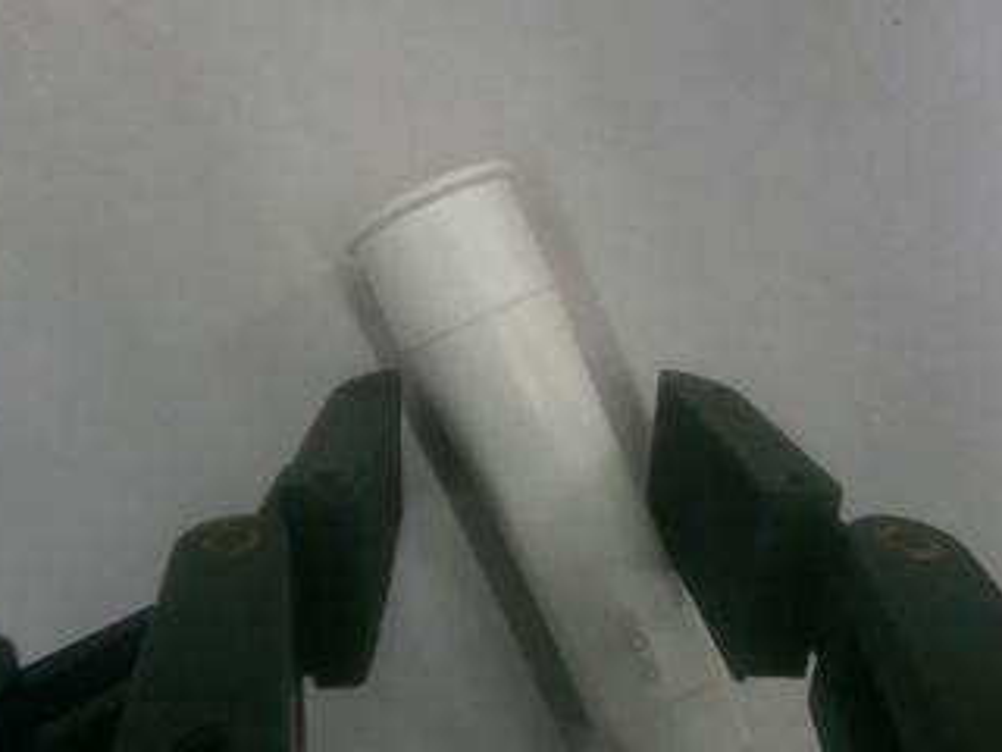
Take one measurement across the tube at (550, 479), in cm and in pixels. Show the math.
True size ≈ 1.9 cm
Opposite edges: (492, 504), (619, 450)
Size in the image = √((619 - 492)² + (504 - 450)²) = 138 px
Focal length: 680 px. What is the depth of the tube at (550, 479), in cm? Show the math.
Depth = focal length × true size / size in the image = 680 × 1.9 / 138 = 9.4 cm
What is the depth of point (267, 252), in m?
0.11
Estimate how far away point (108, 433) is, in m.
0.11
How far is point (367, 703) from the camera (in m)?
0.11
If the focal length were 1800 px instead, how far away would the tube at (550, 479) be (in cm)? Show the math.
Depth = focal length × true size / size in the image = 1800 × 1.9 / 138 = 24.8 cm
